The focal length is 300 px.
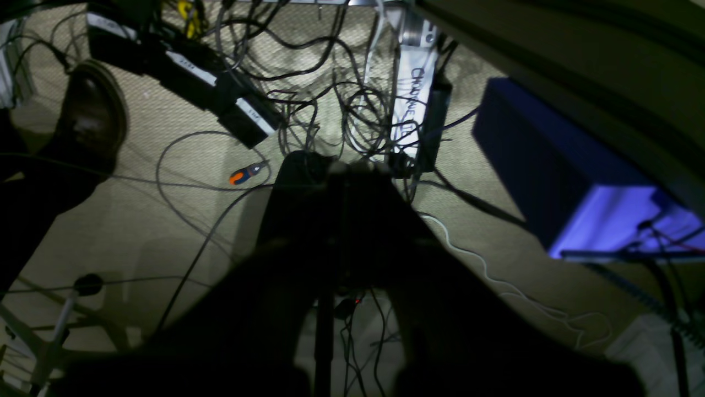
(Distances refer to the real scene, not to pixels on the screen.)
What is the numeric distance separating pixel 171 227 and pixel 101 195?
0.162 meters

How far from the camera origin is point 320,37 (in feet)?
1.625

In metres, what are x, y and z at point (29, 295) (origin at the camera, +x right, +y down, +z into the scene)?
(-1.000, 0.284, 0.888)

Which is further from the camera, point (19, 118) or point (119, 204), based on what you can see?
point (119, 204)

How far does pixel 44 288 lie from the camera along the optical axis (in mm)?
899

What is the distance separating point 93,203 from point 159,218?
0.148 metres

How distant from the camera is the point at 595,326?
1.080 meters

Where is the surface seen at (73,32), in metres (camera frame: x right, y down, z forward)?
(-0.468, -0.278, 0.482)

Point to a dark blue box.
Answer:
[551, 188]

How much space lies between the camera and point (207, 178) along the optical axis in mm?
663

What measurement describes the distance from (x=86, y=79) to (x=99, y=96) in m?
0.030

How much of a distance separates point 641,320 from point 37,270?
78.20 inches

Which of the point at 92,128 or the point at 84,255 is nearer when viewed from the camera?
the point at 92,128

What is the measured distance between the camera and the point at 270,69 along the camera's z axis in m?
0.525

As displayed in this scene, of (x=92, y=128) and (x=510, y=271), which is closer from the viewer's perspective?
(x=92, y=128)

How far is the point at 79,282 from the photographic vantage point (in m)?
0.881

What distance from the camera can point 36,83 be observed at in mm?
534

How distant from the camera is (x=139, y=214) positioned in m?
0.719
